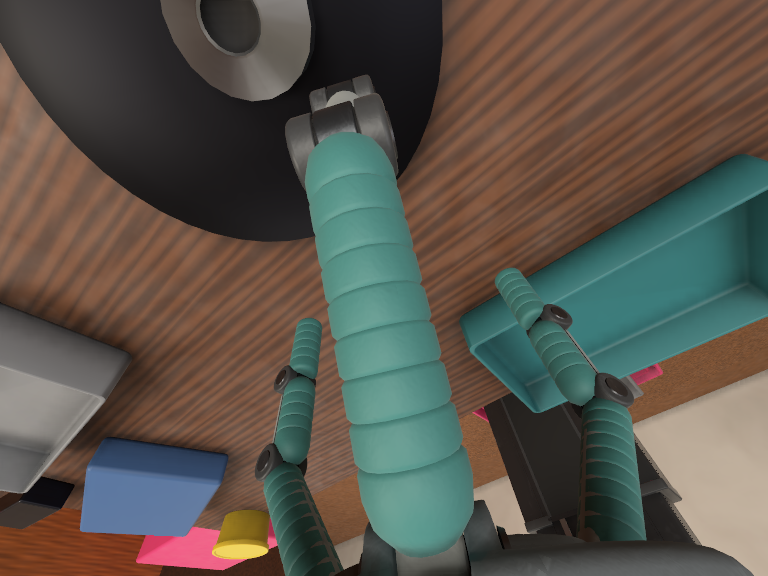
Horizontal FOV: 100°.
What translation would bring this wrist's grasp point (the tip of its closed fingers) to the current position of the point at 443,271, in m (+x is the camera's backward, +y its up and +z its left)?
(-0.165, -0.001, -0.059)

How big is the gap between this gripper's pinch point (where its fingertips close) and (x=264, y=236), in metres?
0.148

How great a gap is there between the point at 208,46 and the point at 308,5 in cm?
5.4

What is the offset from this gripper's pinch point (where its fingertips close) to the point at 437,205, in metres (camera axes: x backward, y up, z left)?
(-0.117, 0.057, -0.044)

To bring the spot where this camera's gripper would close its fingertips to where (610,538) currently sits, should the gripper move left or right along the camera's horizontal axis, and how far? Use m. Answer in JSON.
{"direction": "right", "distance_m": 0.053}

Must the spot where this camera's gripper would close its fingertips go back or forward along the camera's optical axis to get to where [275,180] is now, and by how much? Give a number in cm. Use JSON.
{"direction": "forward", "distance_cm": 6.2}

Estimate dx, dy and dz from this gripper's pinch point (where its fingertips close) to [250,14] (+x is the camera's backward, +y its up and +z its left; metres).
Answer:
(-0.001, 0.132, 0.078)

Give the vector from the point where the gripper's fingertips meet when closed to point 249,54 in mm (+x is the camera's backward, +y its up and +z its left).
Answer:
(21, 94, 69)

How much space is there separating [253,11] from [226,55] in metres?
0.046

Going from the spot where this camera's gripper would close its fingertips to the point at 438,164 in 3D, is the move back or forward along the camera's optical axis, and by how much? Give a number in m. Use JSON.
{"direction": "forward", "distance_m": 0.094}

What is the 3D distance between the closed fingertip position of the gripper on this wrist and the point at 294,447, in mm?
104

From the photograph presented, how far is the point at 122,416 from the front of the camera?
1.483 feet

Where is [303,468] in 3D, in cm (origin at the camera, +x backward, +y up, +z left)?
(-14.1, -8.0, 3.6)

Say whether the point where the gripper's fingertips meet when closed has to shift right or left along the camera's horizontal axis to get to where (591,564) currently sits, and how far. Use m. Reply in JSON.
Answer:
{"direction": "right", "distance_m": 0.018}

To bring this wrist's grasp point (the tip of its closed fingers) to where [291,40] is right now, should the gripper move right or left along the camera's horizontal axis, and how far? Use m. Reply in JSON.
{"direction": "left", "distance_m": 0.051}

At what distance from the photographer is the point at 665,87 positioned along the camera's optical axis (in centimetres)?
24.7

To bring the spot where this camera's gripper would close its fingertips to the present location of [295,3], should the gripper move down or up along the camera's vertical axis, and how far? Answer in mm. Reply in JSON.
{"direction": "up", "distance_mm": 117}

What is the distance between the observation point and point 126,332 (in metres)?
0.355

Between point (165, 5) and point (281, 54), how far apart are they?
0.054 m

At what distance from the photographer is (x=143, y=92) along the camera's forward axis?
0.646 ft
